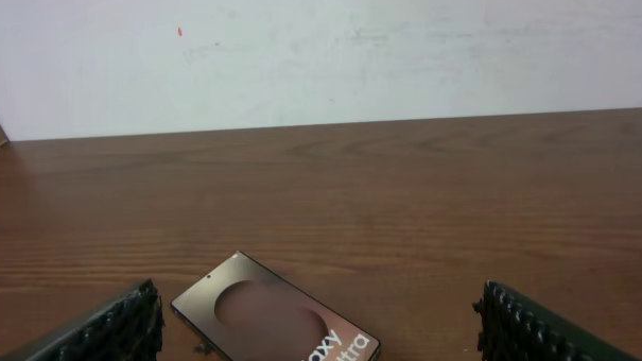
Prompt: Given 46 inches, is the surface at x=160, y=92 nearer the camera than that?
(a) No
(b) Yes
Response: b

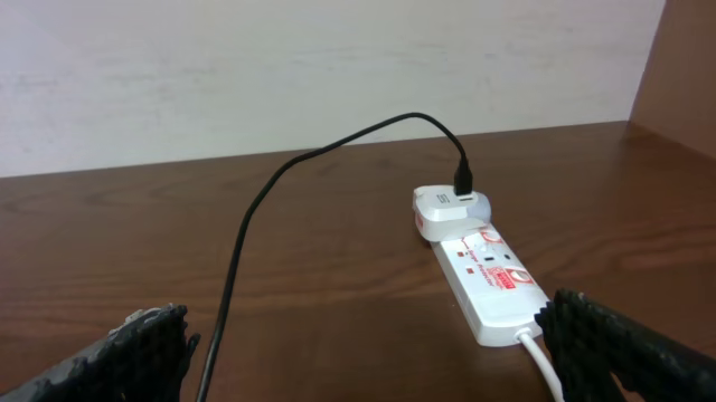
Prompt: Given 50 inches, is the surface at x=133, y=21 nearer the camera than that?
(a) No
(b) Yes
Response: b

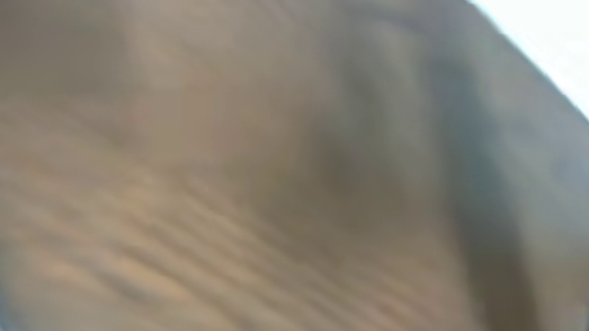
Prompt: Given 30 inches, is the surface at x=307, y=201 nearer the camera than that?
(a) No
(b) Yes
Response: b

